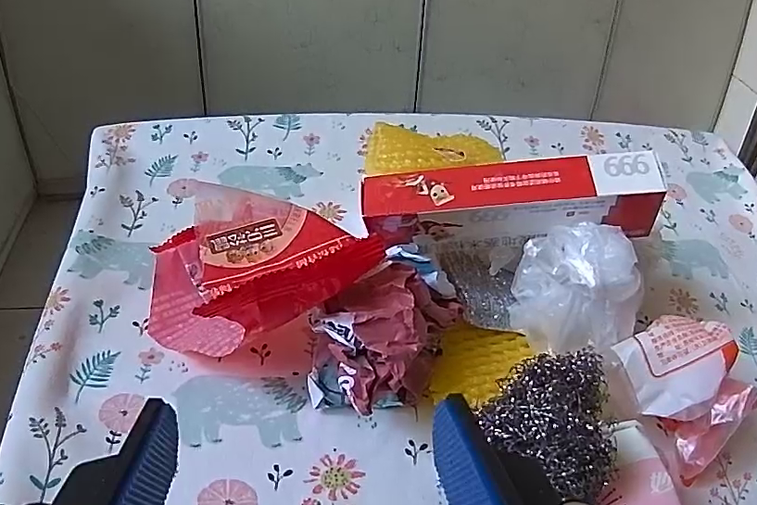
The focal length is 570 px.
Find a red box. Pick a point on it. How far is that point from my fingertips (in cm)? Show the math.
Where the fingertips would meet: at (307, 415), depth ≈ 13.1 cm
Red box: at (619, 190), depth ≈ 21.6 cm
Forward = object depth − fingertip depth = 21.6 − 13.1 = 8.5 cm
Right of the fingertips ≈ 13.2 cm
Down from the fingertips ≈ -6.7 cm
Straight-line distance = √(forward² + right² + down²) = √(8.5² + 13.2² + (-6.7)²) = 17.1 cm
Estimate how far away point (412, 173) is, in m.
0.250
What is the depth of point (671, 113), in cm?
107.2
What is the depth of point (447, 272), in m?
0.260
